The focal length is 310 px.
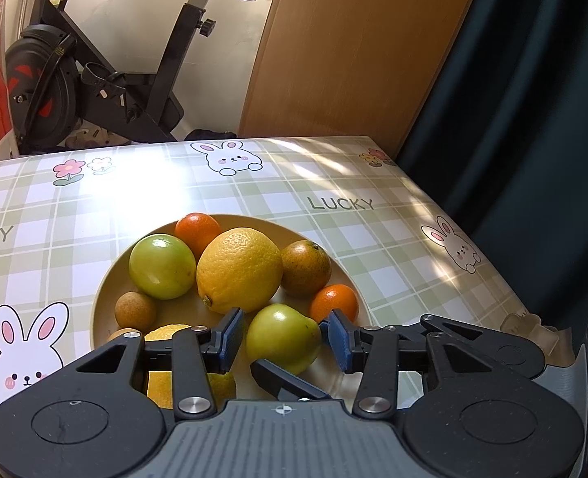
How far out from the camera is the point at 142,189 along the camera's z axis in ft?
0.913

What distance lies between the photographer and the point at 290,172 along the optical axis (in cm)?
36.8

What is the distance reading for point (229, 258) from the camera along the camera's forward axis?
181mm

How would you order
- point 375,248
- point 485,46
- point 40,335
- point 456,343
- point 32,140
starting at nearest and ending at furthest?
point 456,343 < point 40,335 < point 375,248 < point 485,46 < point 32,140

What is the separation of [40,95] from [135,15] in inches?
17.96

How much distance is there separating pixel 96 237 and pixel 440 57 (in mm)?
560

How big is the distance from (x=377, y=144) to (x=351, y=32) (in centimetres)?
22.0

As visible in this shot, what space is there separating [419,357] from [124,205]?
27.1 cm

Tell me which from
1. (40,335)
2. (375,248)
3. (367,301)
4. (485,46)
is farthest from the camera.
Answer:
(485,46)

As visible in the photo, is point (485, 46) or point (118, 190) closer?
point (118, 190)

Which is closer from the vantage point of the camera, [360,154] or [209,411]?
[209,411]

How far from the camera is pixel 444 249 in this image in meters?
0.352

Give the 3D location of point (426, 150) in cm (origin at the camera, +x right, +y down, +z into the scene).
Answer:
(24.7, -16.4, 51.2)

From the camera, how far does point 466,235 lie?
1.339 feet

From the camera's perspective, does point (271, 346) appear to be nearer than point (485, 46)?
Yes

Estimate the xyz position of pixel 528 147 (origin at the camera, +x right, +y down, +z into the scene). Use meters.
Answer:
(0.339, -0.132, 0.330)

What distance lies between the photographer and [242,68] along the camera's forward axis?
3.380 ft

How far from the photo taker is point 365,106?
50.0cm

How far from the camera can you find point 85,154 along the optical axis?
29.2 cm

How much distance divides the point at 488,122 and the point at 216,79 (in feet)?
3.228

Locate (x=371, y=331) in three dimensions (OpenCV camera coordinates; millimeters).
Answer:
(29, 35, 109)

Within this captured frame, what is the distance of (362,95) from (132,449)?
1.810ft

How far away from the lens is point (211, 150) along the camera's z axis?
36.1cm
